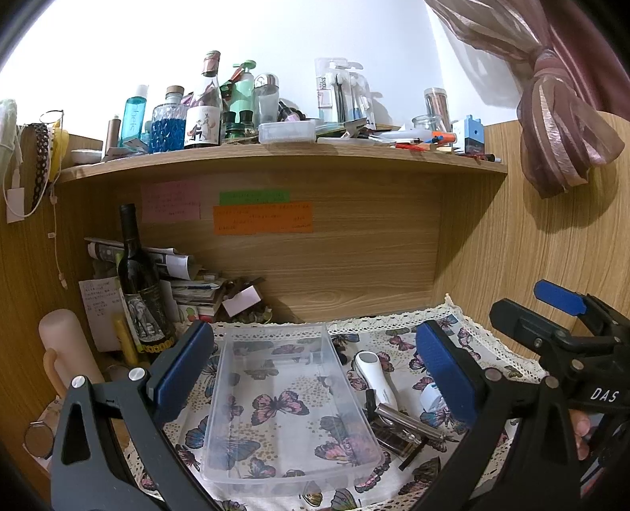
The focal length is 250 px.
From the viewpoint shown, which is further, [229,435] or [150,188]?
[150,188]

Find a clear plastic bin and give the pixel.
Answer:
(283, 398)

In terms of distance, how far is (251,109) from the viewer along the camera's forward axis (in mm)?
342

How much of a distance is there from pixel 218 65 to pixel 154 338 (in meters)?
0.434

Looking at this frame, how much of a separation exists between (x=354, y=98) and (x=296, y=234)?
313 mm

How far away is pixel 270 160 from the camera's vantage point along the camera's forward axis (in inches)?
12.13

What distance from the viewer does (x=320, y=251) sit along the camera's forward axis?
1.723 ft

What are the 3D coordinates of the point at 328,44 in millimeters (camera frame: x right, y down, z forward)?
(33, -502, 420)

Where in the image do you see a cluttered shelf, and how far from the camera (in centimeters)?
(275, 152), 26.0 centimeters

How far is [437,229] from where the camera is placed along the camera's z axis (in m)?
0.553

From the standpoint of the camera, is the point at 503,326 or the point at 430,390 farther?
the point at 430,390

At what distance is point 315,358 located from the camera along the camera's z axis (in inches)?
15.61

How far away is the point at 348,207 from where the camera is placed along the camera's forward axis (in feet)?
1.674

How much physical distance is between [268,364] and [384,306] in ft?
1.071

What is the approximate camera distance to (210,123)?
26.9 centimetres

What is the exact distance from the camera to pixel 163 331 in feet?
1.082

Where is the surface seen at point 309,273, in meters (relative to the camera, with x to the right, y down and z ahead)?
(-0.012, 0.039, 0.534)

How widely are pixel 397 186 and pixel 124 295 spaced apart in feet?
1.874

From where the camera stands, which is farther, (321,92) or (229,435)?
(321,92)
